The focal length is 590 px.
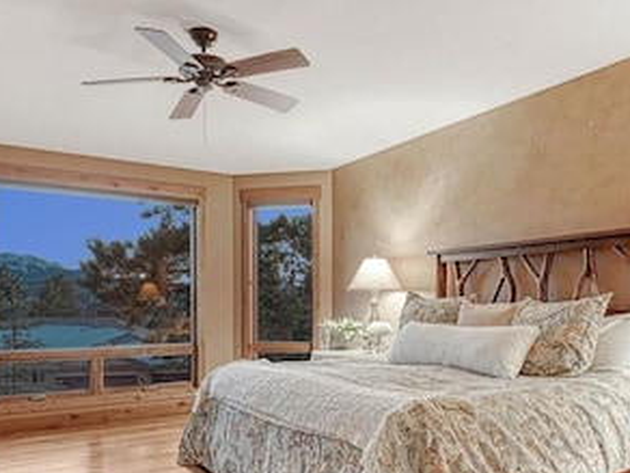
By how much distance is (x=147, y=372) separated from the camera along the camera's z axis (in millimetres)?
6152

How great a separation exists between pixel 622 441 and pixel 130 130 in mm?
4301

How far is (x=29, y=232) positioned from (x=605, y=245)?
5.08 meters

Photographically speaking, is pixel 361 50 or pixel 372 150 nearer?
pixel 361 50

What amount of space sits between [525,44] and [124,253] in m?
4.44

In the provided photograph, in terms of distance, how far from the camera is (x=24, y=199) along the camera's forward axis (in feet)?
19.0

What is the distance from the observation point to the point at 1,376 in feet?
17.9

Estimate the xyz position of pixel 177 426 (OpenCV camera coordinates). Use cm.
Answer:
(-133, 185, 556)

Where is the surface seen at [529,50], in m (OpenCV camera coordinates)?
(1.26, -1.06, 3.58)

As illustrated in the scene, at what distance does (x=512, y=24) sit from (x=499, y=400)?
6.64 ft

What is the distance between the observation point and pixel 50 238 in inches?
233

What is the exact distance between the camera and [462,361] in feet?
10.3

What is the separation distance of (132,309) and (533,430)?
4847 millimetres

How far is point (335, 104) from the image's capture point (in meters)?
4.49

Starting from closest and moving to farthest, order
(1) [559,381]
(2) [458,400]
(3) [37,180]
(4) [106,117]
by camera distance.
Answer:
(2) [458,400], (1) [559,381], (4) [106,117], (3) [37,180]

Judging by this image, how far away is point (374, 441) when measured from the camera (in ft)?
6.70

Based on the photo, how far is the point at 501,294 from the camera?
4278 millimetres

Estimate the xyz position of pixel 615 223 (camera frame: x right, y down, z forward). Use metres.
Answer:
(1.87, -0.07, 3.66)

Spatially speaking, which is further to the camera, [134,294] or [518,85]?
[134,294]

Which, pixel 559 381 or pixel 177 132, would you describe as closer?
pixel 559 381

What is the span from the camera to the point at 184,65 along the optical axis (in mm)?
3185

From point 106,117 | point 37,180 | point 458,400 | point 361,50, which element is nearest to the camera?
point 458,400

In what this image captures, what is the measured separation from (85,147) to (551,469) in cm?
490
